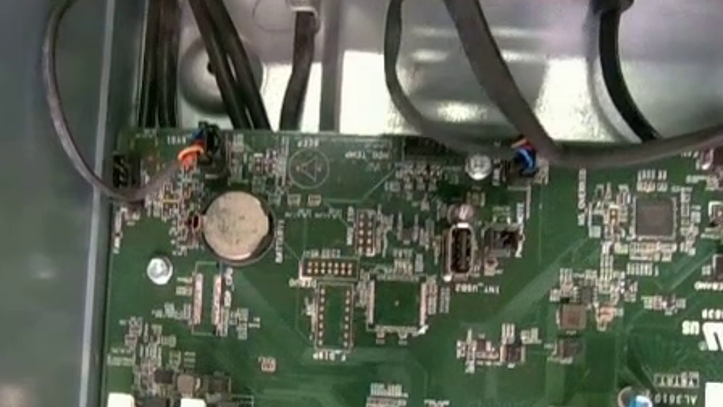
Tell me how wide the chip near (652, 213) is. In cm, please.
1.2 centimetres
